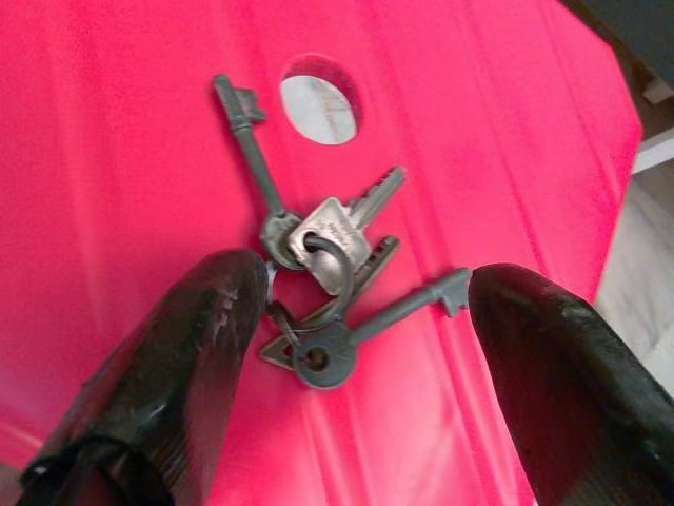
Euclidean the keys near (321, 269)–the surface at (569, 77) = 16.2 centimetres
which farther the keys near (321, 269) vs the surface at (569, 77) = the surface at (569, 77)
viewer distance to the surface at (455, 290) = 14.3 centimetres
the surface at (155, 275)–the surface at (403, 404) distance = 8.3 centimetres
